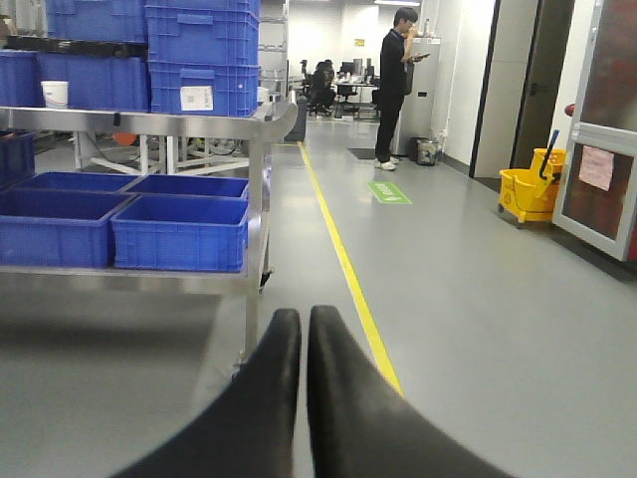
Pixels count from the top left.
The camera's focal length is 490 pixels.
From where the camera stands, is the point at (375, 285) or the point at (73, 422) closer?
The point at (73, 422).
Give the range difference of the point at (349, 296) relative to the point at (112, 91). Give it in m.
0.80 m.
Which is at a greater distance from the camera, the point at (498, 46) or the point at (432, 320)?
The point at (498, 46).
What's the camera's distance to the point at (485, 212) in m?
3.82 m.
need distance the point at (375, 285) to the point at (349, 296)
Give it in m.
0.19 m.
